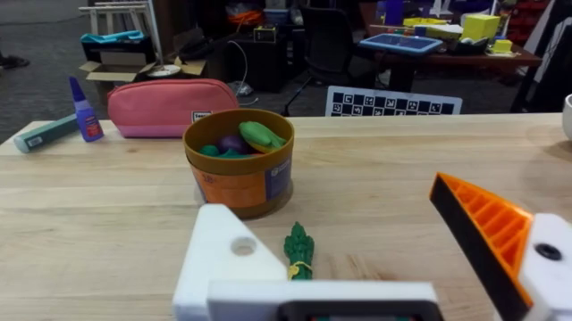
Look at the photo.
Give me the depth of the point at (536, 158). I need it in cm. 53.8 cm.
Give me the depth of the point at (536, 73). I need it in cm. 257.3 cm.
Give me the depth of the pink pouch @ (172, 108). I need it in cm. 58.2 cm.
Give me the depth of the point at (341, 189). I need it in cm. 47.5 cm.
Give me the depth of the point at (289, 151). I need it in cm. 40.4 cm.
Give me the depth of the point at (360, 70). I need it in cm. 218.5 cm.
